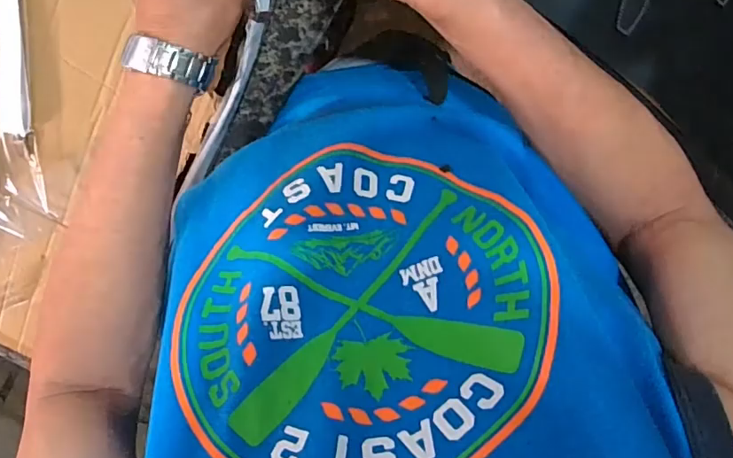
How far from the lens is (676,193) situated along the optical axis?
0.30 m

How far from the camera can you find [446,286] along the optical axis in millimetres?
258

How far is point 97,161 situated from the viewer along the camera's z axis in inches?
11.90

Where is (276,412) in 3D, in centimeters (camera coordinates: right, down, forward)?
(-3.5, 7.9, 22.1)

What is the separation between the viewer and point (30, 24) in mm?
370

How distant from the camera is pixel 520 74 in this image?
31.0 cm

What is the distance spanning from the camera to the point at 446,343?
23.7 centimetres

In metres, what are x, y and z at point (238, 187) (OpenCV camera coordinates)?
(-0.076, -0.025, 0.320)

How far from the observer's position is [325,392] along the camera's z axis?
225mm

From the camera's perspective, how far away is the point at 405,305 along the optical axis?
0.845ft

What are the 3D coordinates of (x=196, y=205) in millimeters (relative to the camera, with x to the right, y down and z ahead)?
(-107, -14, 333)

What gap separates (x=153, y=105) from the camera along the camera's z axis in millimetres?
292

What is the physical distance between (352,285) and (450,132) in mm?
121
